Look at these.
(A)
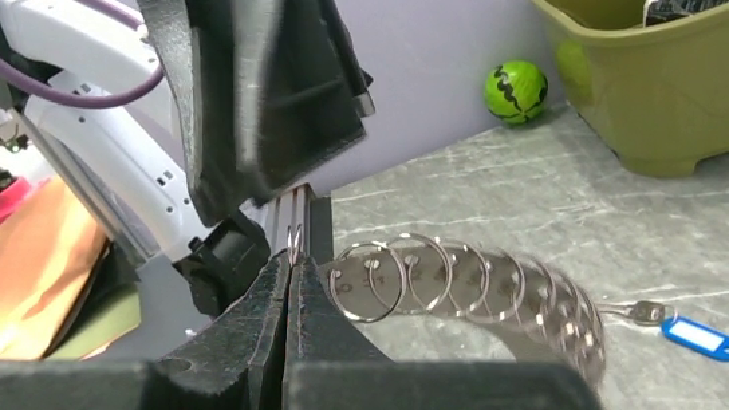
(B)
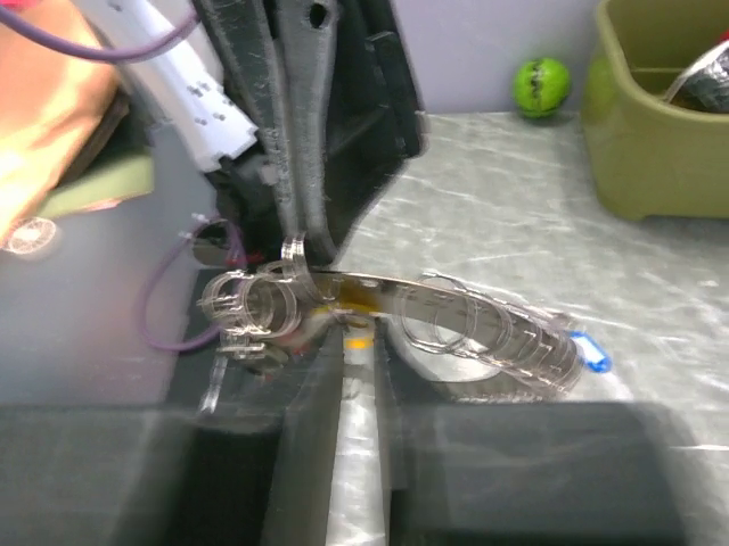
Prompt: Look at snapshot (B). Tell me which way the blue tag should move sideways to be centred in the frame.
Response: left

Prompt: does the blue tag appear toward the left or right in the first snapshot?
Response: right

